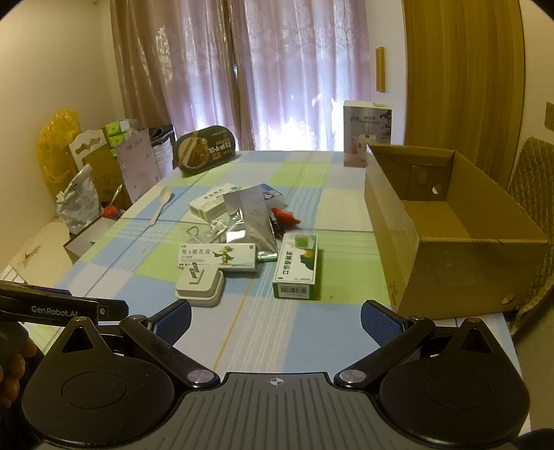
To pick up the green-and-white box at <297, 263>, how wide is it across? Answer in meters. I'd say 0.055 metres.
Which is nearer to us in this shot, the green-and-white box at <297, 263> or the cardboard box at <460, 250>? It's the cardboard box.
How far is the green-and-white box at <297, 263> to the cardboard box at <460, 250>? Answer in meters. Roughly 0.218 metres in a straight line.
